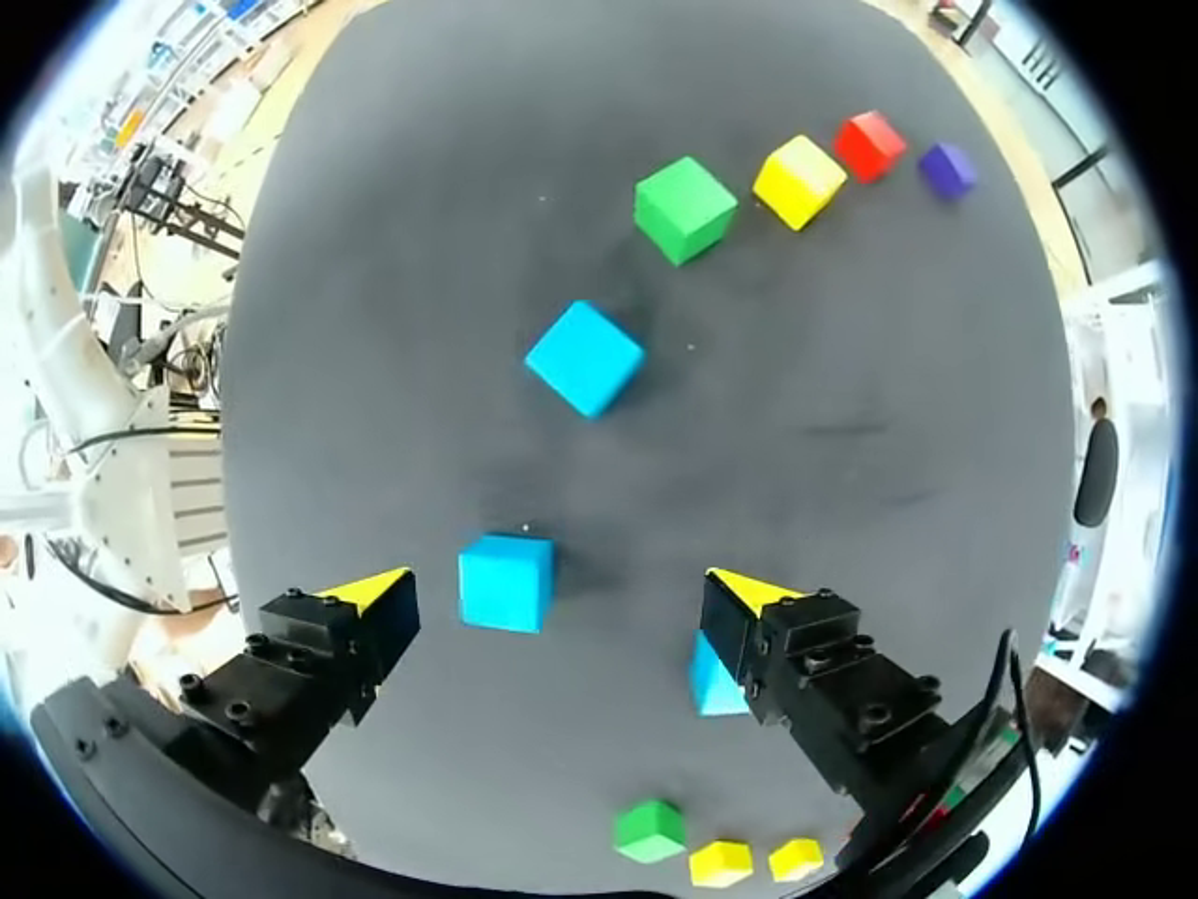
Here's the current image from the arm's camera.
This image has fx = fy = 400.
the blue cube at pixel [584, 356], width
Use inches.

1.2 in

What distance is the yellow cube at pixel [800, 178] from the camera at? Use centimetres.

12.1 cm

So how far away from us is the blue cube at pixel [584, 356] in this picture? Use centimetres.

13.1 cm

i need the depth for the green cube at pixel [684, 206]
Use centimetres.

12.6 cm

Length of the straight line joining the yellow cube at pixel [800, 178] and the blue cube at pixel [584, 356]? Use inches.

4.9 in

